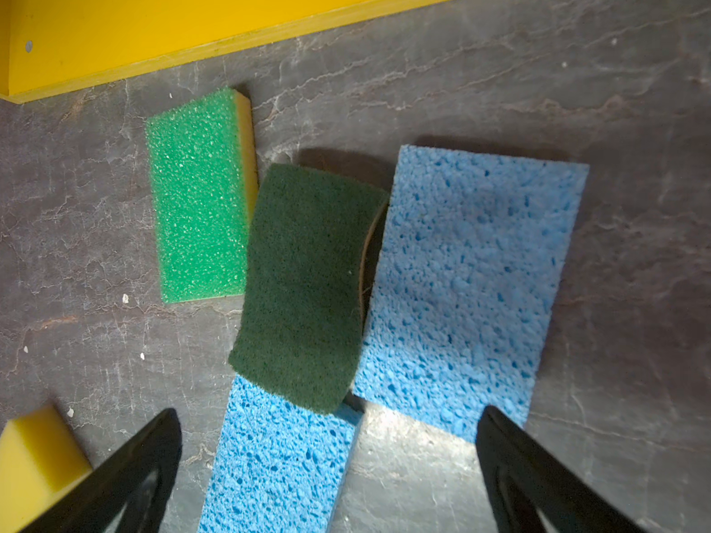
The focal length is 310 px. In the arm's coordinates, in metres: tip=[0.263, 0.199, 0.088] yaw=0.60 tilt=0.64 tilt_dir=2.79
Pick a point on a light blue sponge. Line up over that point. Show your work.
Light blue sponge: pixel (481, 215)
Spot straight below the gripper: (370, 367)
Offset right in the picture ≈ 0.051 m
Offset up in the picture ≈ 0.067 m
Picture right, in the arm's axes = (cos(yaw), sin(yaw)) = (cos(0.60), sin(0.60)) = (0.825, 0.565)
Picture up, in the arm's axes = (-sin(yaw), cos(yaw)) = (-0.565, 0.825)
Move = offset right * picture right + offset up * picture up = 0.051 * (0.825, 0.565) + 0.067 * (-0.565, 0.825) = (0.004, 0.084) m
New position = tip + move = (0.263, 0.199) + (0.004, 0.084) = (0.267, 0.283) m
Distance to move = sqrt(0.004^2 + 0.084^2) = 0.084 m
Lined up before moving (within 0.02 m)? 0.084 >= 0.02, so no
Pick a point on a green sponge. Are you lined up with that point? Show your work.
Green sponge: pixel (294, 353)
Spot straight below the gripper: (370, 367)
Offset right in the picture ≈ -0.036 m
Offset up in the picture ≈ 0.005 m
Picture right, in the arm's axes = (cos(yaw), sin(yaw)) = (cos(0.60), sin(0.60)) = (0.825, 0.565)
Picture up, in the arm's axes = (-sin(yaw), cos(yaw)) = (-0.565, 0.825)
Move = offset right * picture right + offset up * picture up = -0.036 * (0.825, 0.565) + 0.005 * (-0.565, 0.825) = (-0.033, -0.016) m
New position = tip + move = (0.263, 0.199) + (-0.033, -0.016) = (0.230, 0.183) m
Distance to move = sqrt((-0.033)^2 + (-0.016)^2) = 0.037 m
Lined up (within 0.02 m)? 0.037 >= 0.02, so no
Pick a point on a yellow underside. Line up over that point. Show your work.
Yellow underside: pixel (99, 36)
Spot straight below the gripper: (370, 367)
Offset right in the picture ≈ -0.207 m
Offset up in the picture ≈ 0.212 m
Picture right, in the arm's axes = (cos(yaw), sin(yaw)) = (cos(0.60), sin(0.60)) = (0.825, 0.565)
Picture up, in the arm's axes = (-sin(yaw), cos(yaw)) = (-0.565, 0.825)
Move = offset right * picture right + offset up * picture up = -0.207 * (0.825, 0.565) + 0.212 * (-0.565, 0.825) = (-0.291, 0.058) m
New position = tip + move = (0.263, 0.199) + (-0.291, 0.058) = (-0.028, 0.257) m
Distance to move = sqrt((-0.291)^2 + 0.058^2) = 0.297 m
Lined up before moving (within 0.02 m)? 0.297 >= 0.02, so no
